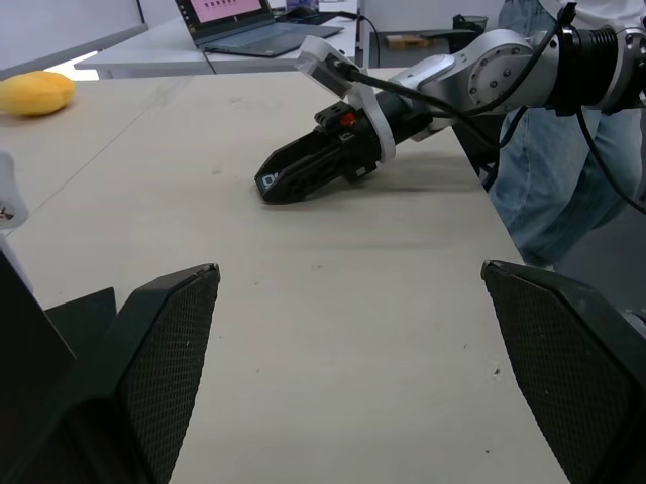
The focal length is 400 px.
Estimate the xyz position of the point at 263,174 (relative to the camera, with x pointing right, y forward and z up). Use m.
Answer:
(-0.051, 0.349, 0.058)

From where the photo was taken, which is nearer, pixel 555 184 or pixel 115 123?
pixel 115 123

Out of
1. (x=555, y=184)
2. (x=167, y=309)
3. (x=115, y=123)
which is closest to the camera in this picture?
(x=167, y=309)

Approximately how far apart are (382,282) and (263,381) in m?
0.10

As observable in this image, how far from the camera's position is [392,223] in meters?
0.32

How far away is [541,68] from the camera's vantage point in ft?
1.01

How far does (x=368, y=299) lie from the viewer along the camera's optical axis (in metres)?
0.25

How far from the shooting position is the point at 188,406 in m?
0.08

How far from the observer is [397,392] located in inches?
7.76

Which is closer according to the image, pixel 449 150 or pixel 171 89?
pixel 449 150

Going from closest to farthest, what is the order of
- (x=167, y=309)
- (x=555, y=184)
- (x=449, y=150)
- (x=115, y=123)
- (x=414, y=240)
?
(x=167, y=309) < (x=414, y=240) < (x=449, y=150) < (x=115, y=123) < (x=555, y=184)

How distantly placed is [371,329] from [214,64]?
2.720 ft

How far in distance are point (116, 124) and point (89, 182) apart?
172 millimetres

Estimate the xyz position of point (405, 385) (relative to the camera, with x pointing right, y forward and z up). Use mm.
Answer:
(41, 200, -73)

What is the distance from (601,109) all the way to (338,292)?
27.1 cm

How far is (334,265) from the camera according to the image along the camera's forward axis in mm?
279

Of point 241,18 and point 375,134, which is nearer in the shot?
point 375,134

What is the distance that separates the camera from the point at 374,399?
19.4 cm

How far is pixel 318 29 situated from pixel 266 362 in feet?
3.25

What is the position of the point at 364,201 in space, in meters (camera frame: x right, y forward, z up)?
(0.036, 0.347, 0.035)

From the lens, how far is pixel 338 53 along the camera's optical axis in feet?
1.00

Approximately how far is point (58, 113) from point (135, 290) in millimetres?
643

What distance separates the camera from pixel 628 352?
0.06m
